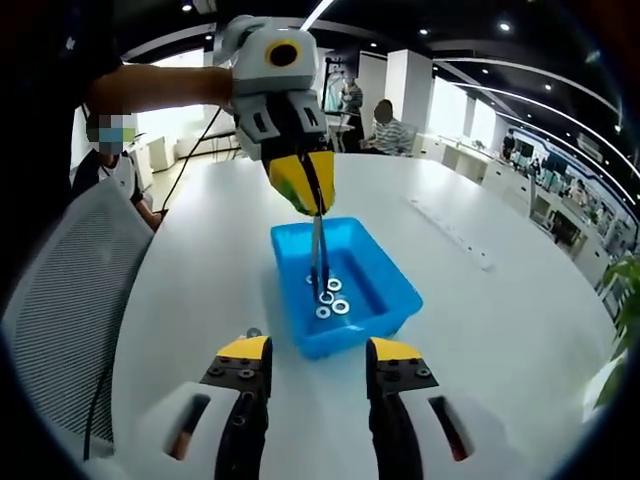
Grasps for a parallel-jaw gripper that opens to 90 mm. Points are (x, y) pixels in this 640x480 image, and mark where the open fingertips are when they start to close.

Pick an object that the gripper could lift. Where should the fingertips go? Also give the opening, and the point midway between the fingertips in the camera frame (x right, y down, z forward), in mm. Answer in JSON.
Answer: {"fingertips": [[305, 243], [337, 253]], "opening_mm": 29, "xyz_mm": [0, 3, 180]}

